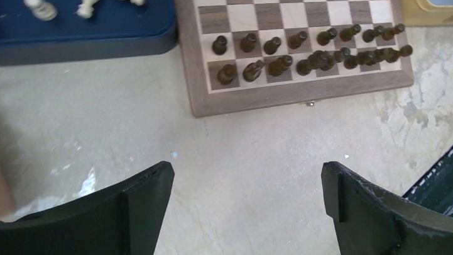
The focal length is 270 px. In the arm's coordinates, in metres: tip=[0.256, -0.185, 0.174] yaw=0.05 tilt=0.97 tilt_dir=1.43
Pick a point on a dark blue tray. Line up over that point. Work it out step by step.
Dark blue tray: at (69, 43)
Spot straight below the gripper: (217, 159)
Gap right in the picture ≈ -0.132 m
Gap up in the picture ≈ 0.097 m
Picture right, in the arm's axes = (cos(yaw), sin(yaw)) = (cos(0.05), sin(0.05)) = (0.999, 0.050)
Picture up, in the arm's axes = (-sin(yaw), cos(yaw)) = (-0.050, 0.999)
Move = gap right × picture right + gap up × picture up = -0.132 × (0.999, 0.050) + 0.097 × (-0.050, 0.999) = (-0.137, 0.090) m
Goal = tip + move = (0.256, -0.185) + (-0.137, 0.090) = (0.119, -0.095) m
Length of the move = √((-0.137)² + 0.090²) = 0.164 m
Lined up before moving (within 0.02 m)? 0.164 ≥ 0.02, so no
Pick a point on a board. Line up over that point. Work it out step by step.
Board: at (267, 7)
Spot straight below the gripper: (217, 159)
Gap right in the picture ≈ 0.047 m
Gap up in the picture ≈ 0.170 m
Picture right, in the arm's axes = (cos(yaw), sin(yaw)) = (cos(0.05), sin(0.05)) = (0.999, 0.050)
Picture up, in the arm's axes = (-sin(yaw), cos(yaw)) = (-0.050, 0.999)
Move = gap right × picture right + gap up × picture up = 0.047 × (0.999, 0.050) + 0.170 × (-0.050, 0.999) = (0.038, 0.172) m
Goal = tip + move = (0.256, -0.185) + (0.038, 0.172) = (0.294, -0.013) m
Length of the move = √(0.038² + 0.172²) = 0.176 m
Lined up before moving (within 0.02 m)? 0.176 ≥ 0.02, so no
